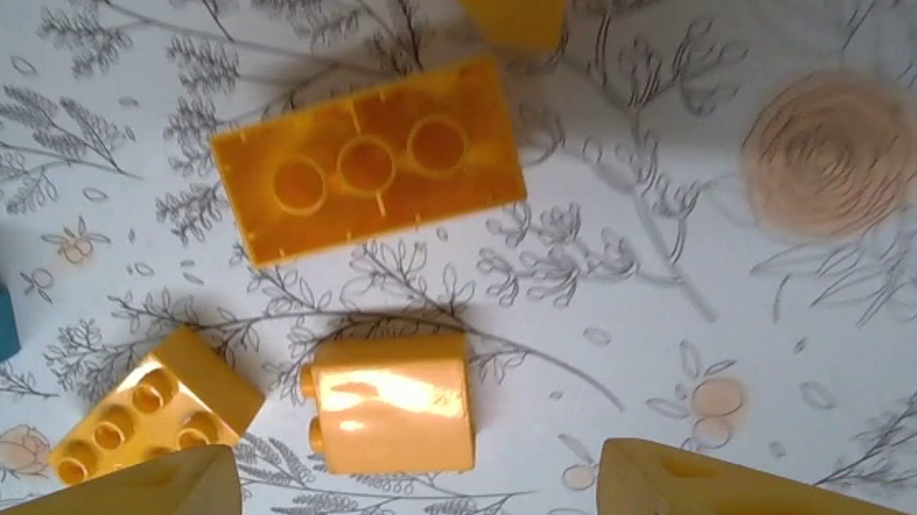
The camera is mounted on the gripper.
<question>If the studded orange brick @ <152, 426> is tapped gently on its left side as the camera sees it, so it shifts a bit, are the upside-down orange brick @ <366, 162> and the studded orange brick @ <152, 426> further apart or closer together afterwards?</question>
<answer>Closer together.</answer>
<question>If the studded orange brick @ <152, 426> slides right in the image, does the sideways gap between it and the upside-down orange brick @ <366, 162> get smaller?</question>
<answer>Yes.</answer>
